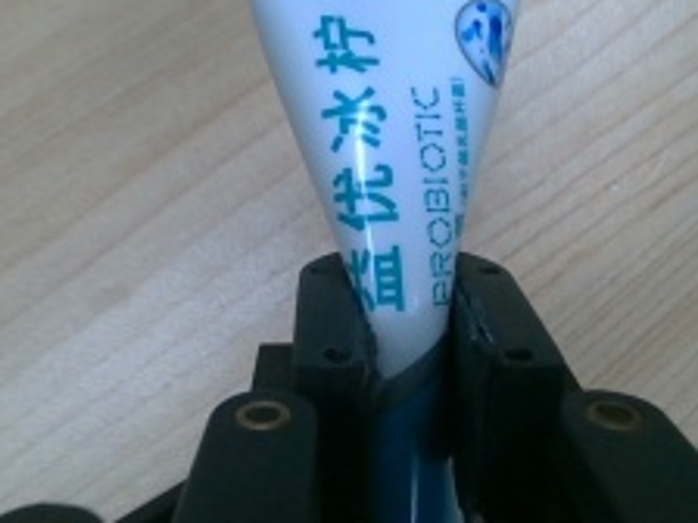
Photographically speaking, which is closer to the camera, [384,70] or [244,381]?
[384,70]

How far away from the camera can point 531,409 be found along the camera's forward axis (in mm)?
78

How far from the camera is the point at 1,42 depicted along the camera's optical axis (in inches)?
6.25

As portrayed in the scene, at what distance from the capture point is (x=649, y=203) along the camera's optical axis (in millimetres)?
154

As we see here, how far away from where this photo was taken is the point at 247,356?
0.150 metres

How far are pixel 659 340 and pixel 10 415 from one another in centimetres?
14.5

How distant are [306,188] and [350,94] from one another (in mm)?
74

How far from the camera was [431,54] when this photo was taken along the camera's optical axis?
0.264ft

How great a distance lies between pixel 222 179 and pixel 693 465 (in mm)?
116

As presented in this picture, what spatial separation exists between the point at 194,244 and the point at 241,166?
0.82 inches

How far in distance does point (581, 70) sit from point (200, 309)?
103 mm

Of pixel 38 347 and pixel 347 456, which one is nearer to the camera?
pixel 347 456

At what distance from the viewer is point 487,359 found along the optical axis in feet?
0.256

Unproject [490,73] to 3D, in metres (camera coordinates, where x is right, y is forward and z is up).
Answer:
(0.017, 0.082, 0.023)

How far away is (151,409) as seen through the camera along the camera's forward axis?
149mm

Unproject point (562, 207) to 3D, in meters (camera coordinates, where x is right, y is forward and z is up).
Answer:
(0.048, 0.154, 0.012)

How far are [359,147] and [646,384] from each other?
10.1cm

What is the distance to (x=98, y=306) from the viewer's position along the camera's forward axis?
0.151 meters

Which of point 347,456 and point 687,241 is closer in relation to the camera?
point 347,456

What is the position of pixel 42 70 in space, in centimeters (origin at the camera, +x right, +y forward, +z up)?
(-7.3, 15.8, 4.6)

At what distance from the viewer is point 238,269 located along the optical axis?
0.152 m
